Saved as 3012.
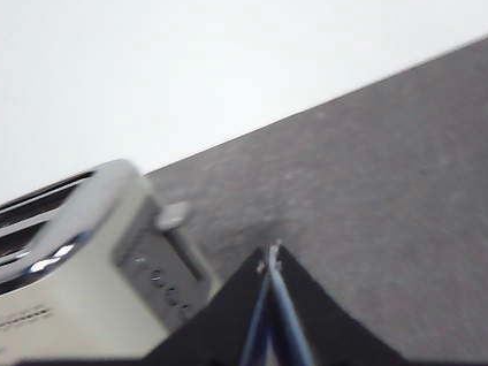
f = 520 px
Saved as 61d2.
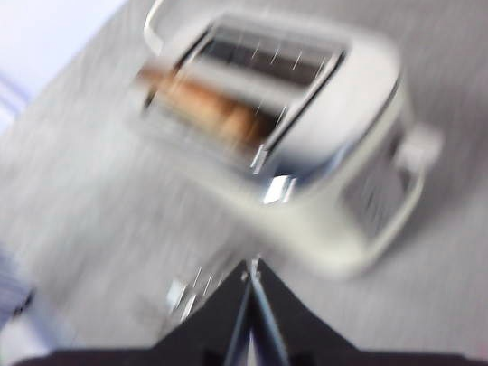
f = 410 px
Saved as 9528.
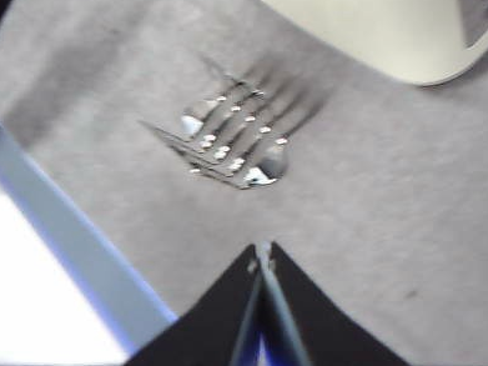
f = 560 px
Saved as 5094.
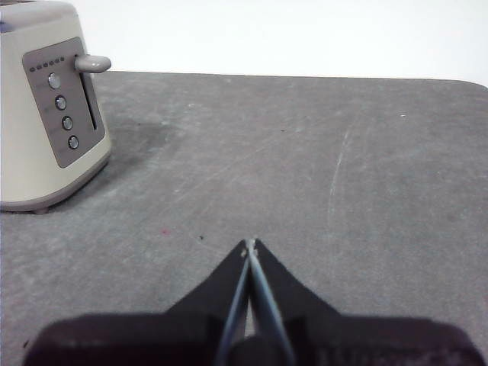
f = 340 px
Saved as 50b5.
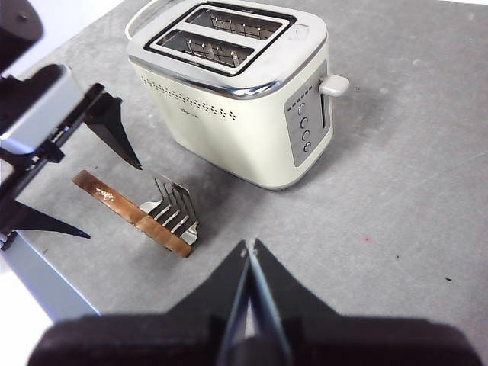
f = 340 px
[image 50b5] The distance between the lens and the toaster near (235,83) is 0.347 m.
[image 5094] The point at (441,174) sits 0.401 m from the camera.
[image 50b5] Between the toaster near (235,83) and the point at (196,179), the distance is 0.217 m.
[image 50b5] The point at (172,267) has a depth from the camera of 0.446 m.
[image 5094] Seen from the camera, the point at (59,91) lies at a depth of 0.324 m.
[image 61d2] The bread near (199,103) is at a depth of 0.353 m.
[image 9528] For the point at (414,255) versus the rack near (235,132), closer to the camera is the point at (414,255).
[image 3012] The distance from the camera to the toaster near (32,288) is 0.372 m.
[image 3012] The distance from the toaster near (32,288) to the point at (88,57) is 0.577 m.
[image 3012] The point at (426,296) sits 0.410 m from the camera.
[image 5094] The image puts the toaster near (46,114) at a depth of 0.313 m.
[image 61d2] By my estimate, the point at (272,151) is 0.286 m from the camera.
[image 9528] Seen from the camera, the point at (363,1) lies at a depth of 0.323 m.
